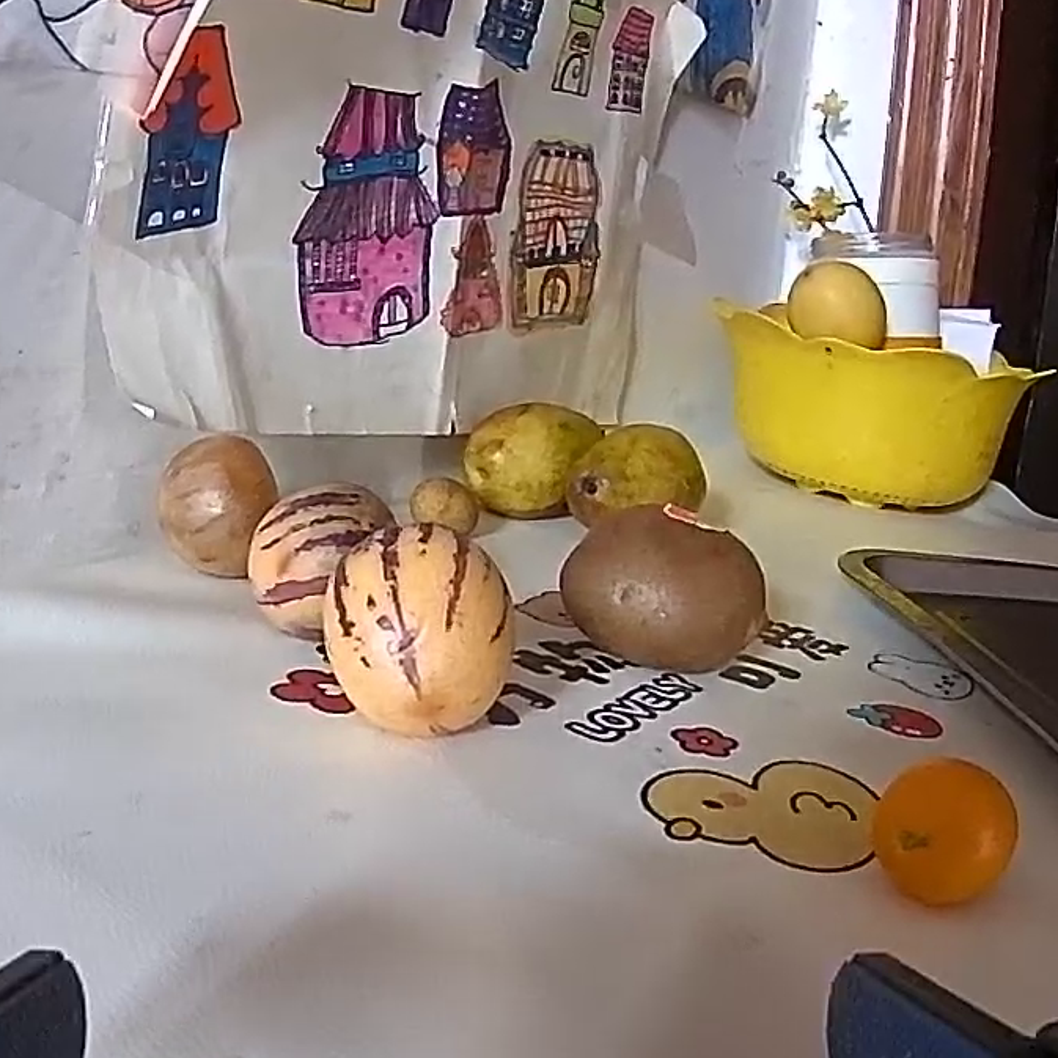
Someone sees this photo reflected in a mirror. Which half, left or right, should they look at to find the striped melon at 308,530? right
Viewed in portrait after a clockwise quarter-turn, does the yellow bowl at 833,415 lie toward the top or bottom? bottom
